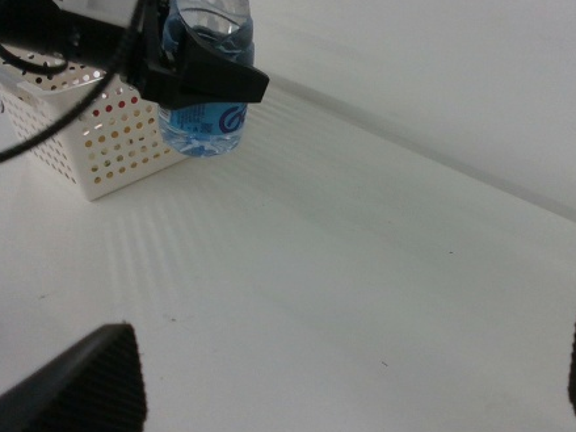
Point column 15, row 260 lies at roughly 0.65 m from the camera.
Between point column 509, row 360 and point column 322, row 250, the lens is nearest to point column 509, row 360.
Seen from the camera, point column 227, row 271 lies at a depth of 0.61 m.
